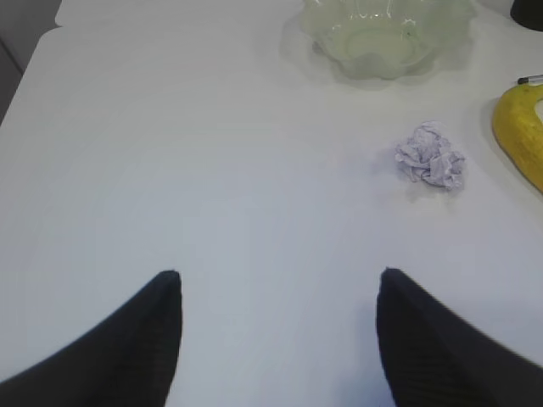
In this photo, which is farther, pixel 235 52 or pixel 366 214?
pixel 235 52

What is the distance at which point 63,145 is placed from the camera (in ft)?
1.61

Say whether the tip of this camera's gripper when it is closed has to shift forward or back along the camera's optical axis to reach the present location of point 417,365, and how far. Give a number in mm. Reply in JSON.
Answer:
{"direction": "back", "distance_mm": 30}

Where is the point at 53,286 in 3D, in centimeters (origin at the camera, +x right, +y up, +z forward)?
(-19.8, -8.7, 37.9)

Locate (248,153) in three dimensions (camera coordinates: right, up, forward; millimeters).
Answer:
(-27, 40, 466)

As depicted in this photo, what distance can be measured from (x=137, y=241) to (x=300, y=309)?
0.17 meters

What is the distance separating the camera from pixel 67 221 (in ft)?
1.39

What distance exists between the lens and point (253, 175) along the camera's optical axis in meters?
0.45

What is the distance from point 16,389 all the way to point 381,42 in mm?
592

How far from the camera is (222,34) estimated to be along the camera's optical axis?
0.62 metres

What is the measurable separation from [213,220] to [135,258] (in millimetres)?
80

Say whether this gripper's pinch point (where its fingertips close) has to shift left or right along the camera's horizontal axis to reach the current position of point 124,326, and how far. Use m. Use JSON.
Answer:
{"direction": "left", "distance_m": 0.033}

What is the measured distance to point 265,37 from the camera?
0.60m

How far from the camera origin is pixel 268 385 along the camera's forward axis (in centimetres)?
31.7

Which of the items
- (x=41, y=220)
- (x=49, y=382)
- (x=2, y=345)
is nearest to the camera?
(x=49, y=382)

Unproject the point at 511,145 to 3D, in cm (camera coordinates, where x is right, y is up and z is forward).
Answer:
(24.4, 4.5, 43.0)

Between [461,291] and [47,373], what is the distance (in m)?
0.35

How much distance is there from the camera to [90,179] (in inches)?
17.95

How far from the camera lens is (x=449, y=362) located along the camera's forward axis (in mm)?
74

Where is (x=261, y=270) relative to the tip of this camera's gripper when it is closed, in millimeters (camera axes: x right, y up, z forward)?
(-12, -42, 255)

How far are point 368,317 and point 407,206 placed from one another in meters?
0.12

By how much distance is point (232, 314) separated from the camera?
35.3 centimetres

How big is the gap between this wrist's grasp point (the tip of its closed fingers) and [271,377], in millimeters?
229

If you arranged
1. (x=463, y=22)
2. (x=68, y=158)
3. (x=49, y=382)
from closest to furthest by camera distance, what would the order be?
(x=49, y=382), (x=68, y=158), (x=463, y=22)

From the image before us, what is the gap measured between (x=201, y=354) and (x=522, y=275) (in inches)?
10.89

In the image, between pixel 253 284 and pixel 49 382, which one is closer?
pixel 49 382
